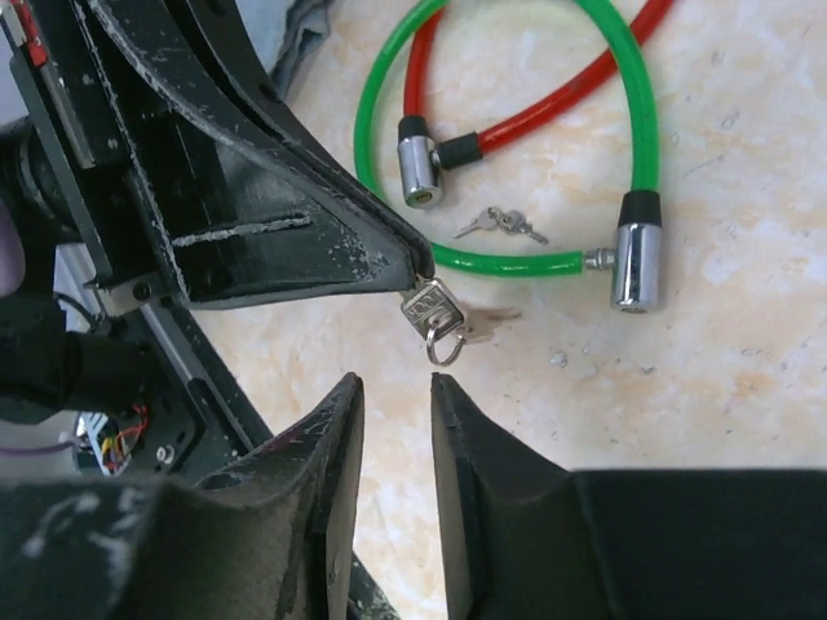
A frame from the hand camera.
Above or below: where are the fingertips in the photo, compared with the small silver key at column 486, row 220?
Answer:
below
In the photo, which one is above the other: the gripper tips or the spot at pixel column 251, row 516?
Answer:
the gripper tips
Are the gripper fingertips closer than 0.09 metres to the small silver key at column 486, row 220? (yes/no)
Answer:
no
